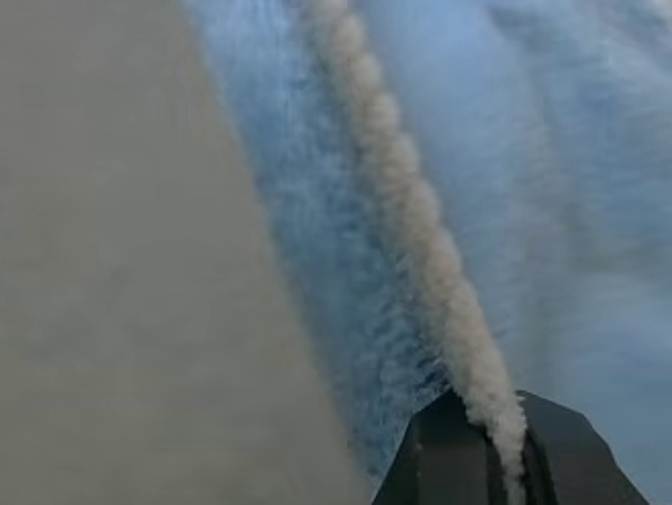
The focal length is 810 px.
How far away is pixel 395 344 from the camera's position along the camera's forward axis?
0.299 feet

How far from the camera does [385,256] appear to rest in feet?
0.304

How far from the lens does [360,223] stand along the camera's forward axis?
0.097 m

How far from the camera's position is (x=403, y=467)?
0.234ft

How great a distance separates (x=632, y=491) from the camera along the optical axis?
0.069 m

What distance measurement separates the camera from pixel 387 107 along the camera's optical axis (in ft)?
0.317

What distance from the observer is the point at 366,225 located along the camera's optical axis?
9.6 centimetres

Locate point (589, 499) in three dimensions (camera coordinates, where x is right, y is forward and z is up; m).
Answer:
(0.022, 0.067, -0.021)

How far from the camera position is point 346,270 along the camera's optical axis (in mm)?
103

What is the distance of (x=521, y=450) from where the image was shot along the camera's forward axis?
7.4 centimetres
